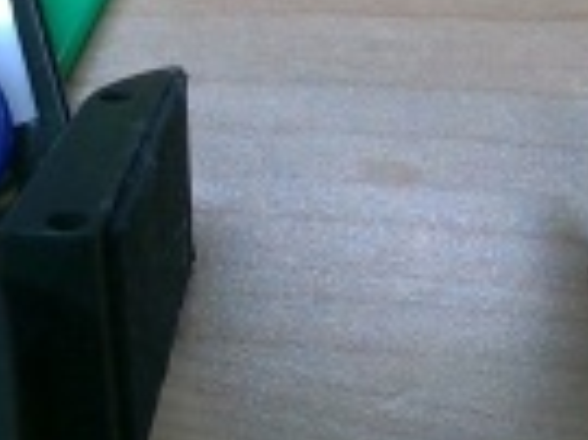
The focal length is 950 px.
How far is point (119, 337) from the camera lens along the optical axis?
0.072 metres

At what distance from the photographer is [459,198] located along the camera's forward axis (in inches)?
4.53

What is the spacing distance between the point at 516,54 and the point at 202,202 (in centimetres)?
4.5

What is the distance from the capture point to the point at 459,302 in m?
0.110

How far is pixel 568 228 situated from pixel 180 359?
48mm

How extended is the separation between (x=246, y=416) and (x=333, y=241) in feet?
0.073

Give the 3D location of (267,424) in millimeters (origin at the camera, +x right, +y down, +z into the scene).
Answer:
(-3, 22, 106)

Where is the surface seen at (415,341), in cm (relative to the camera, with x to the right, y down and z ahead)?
(1.4, 1.4, 10.9)

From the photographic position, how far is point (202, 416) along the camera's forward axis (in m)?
0.106

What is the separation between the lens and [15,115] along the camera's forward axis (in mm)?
108

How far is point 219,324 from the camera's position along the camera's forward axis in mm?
110

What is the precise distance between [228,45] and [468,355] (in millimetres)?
50

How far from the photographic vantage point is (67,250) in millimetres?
68

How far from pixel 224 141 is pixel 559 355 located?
4.7 centimetres

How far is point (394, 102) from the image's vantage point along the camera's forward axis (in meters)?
0.120

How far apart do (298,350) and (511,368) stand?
2.4 cm

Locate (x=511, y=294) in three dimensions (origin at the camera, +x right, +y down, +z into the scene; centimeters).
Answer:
(2.5, 0.8, 11.1)

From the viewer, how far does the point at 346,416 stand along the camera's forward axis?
0.106 meters
